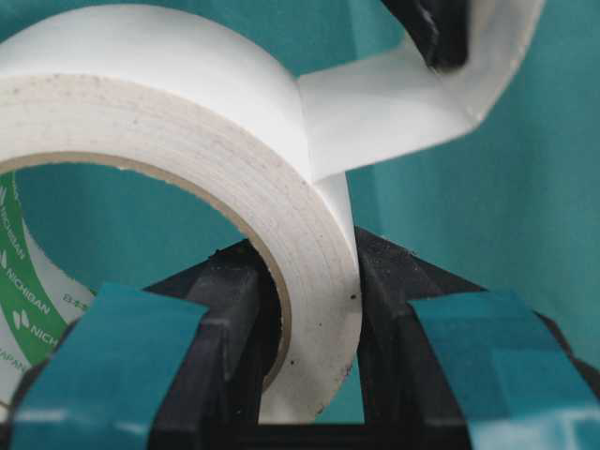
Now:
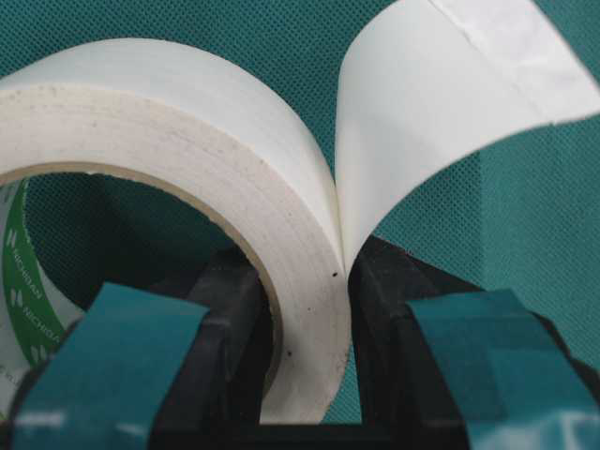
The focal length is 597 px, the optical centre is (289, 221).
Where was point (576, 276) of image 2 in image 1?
[483, 227]
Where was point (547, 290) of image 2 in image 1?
[465, 237]
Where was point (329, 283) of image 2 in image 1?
moved
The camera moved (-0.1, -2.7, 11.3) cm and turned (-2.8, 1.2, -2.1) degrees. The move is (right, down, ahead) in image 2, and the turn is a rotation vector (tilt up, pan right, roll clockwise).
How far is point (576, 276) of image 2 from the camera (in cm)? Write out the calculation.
Match in image 1: (483, 227)
Lens distortion: small
Without the rotation = (483, 227) rotated by (2.8, -1.2, 2.1) degrees = (470, 205)
Disparity in x = 470 - 576 = -106 px
Pixels from centre = 470 - 289 = 181 px
Depth = (focal length * move right - pixels from centre * move ahead) / disparity = (597 * (-0.1) - 181 * 11.3) / (-106) = (-59.7 - 2045.3) / (-106) = -2105 / (-106) = 19.9 cm
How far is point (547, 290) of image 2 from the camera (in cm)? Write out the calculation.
Match in image 1: (465, 237)
Lens distortion: small
Without the rotation = (465, 237) rotated by (2.8, -1.2, 2.1) degrees = (451, 214)
Disparity in x = 451 - 547 = -96 px
Pixels from centre = 451 - 289 = 162 px
Depth = (focal length * move right - pixels from centre * move ahead) / disparity = (597 * (-0.1) - 162 * 11.3) / (-96) = (-59.7 - 1830.6) / (-96) = -1890.3 / (-96) = 19.7 cm
